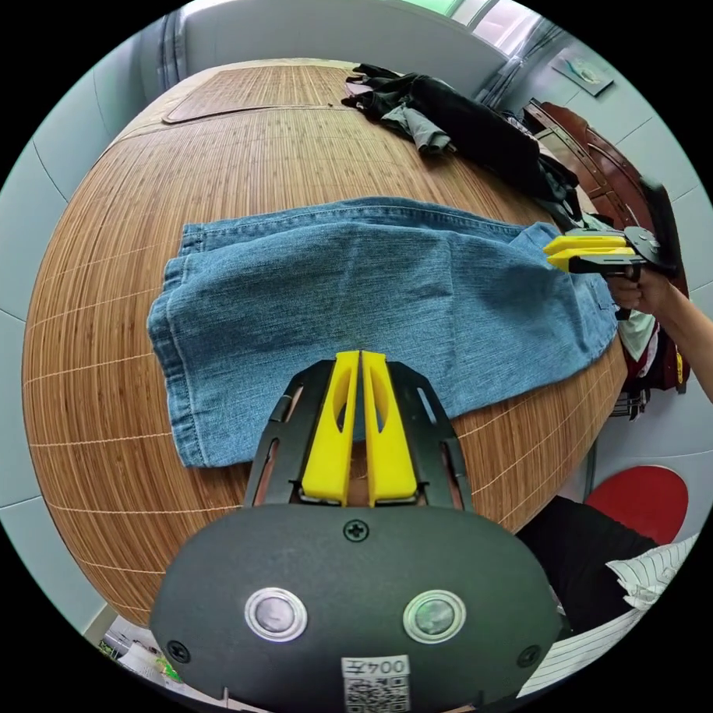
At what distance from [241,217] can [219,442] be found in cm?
24.8

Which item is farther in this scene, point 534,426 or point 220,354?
point 534,426

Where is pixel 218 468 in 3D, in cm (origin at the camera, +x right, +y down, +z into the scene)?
(-13.3, 10.7, 16.9)

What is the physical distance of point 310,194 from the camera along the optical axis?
0.827ft

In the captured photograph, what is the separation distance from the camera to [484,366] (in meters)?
0.259

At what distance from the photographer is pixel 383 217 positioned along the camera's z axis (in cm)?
25.4

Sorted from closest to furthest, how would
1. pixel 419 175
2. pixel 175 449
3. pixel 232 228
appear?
pixel 175 449 → pixel 232 228 → pixel 419 175

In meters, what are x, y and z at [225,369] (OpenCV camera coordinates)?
(-0.125, 0.012, 0.187)

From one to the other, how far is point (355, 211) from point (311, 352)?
186 millimetres

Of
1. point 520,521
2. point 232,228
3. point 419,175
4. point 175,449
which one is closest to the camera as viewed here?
point 175,449

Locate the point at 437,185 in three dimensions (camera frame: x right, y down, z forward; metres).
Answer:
(0.155, -0.326, 0.328)

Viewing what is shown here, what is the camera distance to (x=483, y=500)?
0.763ft

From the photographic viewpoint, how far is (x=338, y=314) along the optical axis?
0.215 metres

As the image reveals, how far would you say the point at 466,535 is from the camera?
44 millimetres

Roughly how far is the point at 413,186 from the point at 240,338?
0.367m

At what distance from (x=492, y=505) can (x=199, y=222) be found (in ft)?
1.814

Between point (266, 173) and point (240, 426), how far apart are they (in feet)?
1.123

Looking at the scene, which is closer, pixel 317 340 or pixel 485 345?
pixel 317 340

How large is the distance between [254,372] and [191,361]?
6.5cm

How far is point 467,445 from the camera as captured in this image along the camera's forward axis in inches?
9.48

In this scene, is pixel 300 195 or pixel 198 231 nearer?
pixel 198 231

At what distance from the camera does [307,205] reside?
0.813ft

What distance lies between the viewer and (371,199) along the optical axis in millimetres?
245
